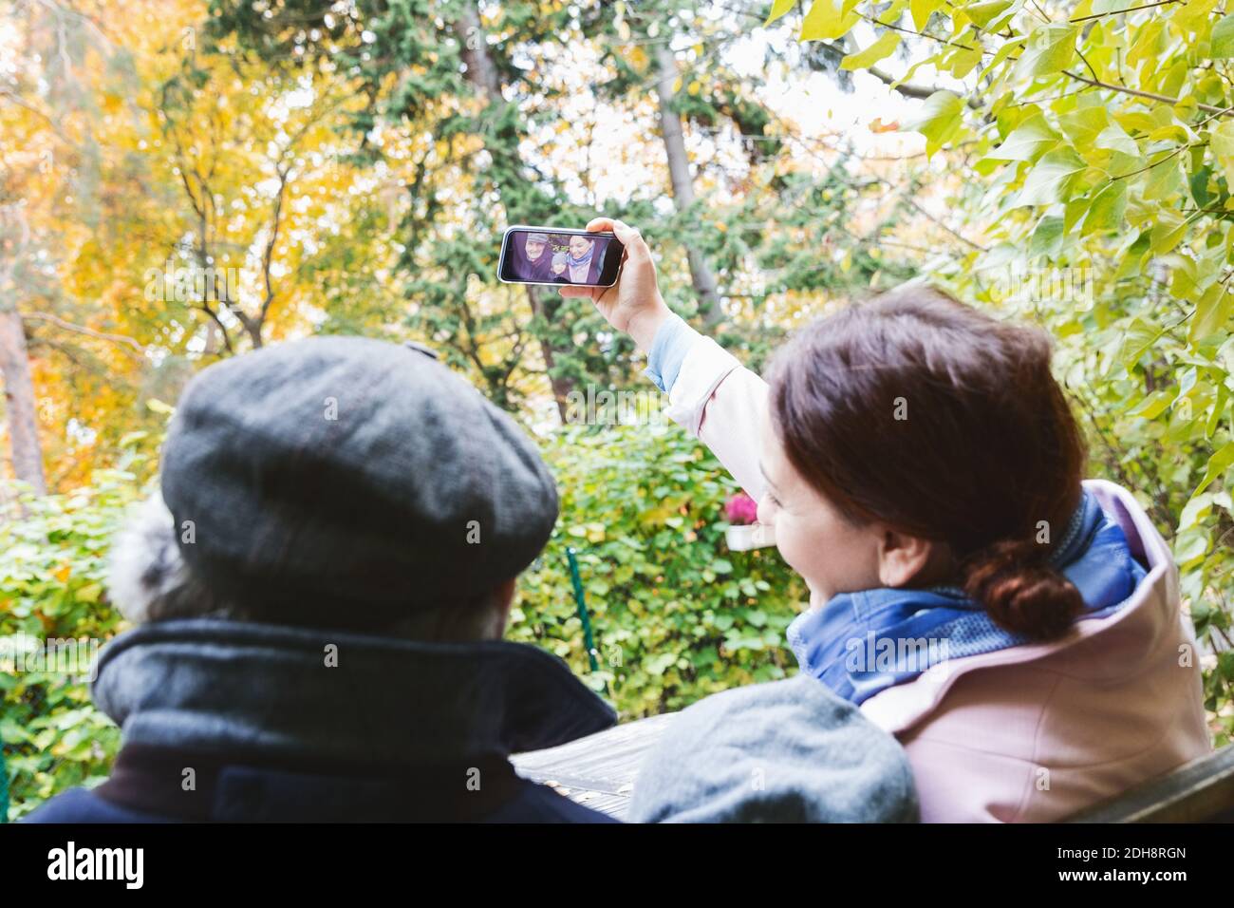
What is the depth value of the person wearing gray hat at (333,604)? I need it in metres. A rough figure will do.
1.0m
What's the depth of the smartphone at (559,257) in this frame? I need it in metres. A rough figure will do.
1.8m
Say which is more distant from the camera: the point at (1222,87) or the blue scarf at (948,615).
The point at (1222,87)
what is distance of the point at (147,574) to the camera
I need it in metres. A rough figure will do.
1.0m
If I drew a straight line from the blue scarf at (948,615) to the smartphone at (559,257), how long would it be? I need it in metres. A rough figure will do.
0.7m
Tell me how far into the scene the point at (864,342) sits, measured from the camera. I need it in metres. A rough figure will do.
1.3m
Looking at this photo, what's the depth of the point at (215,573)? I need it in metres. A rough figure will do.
1.0m
